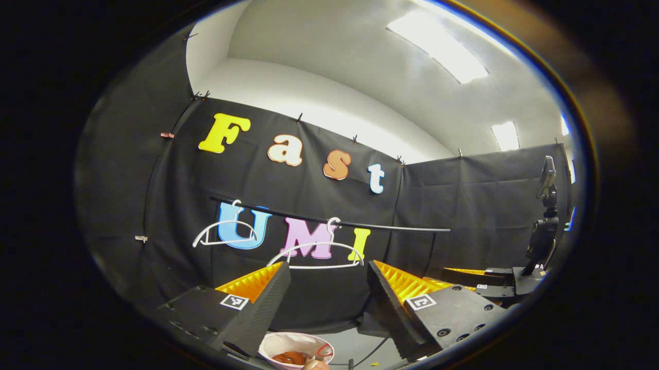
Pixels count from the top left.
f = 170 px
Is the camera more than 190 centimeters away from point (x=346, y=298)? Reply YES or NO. NO
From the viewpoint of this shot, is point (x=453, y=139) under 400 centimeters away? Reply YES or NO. YES
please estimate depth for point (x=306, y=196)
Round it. Roughly 104 centimeters
